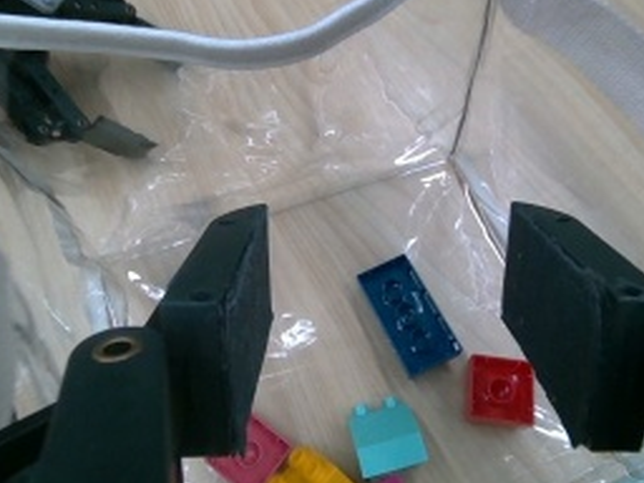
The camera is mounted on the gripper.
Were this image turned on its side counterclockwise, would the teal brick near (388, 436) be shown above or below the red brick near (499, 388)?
below

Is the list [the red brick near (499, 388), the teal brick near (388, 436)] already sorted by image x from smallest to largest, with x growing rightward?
no

